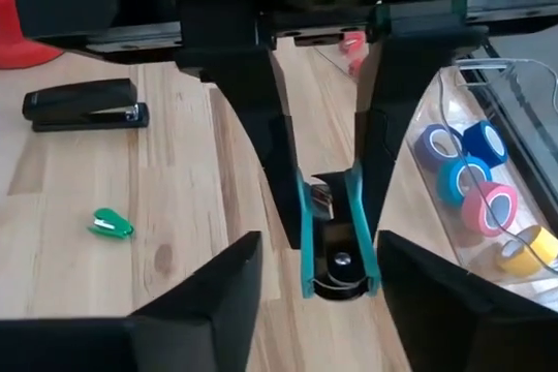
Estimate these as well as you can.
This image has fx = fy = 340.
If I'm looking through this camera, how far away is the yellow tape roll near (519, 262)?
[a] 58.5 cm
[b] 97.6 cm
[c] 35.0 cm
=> c
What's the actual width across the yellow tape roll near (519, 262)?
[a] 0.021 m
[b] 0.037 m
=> b
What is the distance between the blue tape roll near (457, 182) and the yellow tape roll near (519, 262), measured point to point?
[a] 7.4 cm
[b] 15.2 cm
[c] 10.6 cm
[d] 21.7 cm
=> c
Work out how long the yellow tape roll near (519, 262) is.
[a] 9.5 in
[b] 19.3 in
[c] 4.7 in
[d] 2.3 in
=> d
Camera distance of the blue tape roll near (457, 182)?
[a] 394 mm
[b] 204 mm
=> a
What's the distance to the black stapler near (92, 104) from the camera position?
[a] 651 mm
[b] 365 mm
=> b
